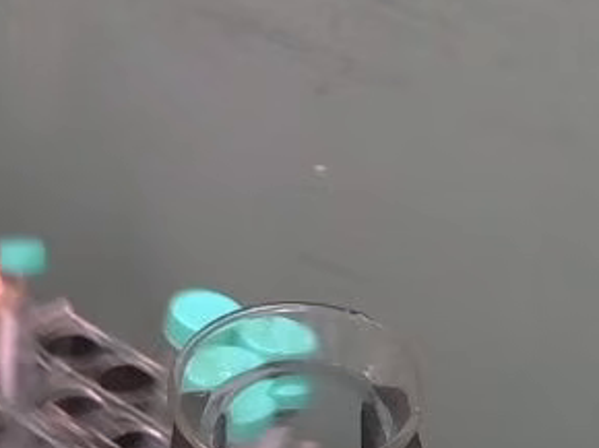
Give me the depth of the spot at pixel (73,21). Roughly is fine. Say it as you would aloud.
Eight hundred twenty-three millimetres

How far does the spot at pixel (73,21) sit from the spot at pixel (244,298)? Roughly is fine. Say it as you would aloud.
Three hundred thirty-eight millimetres

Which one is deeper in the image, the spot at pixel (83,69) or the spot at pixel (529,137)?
The spot at pixel (83,69)

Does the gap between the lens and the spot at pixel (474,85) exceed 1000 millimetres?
No

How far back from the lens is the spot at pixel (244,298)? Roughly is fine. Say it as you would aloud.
Eight hundred eleven millimetres

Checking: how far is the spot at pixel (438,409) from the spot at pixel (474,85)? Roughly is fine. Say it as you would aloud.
Two hundred eighty-seven millimetres

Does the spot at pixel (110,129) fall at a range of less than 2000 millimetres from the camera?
Yes

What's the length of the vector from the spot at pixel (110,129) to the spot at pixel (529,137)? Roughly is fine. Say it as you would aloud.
Four hundred twenty-six millimetres

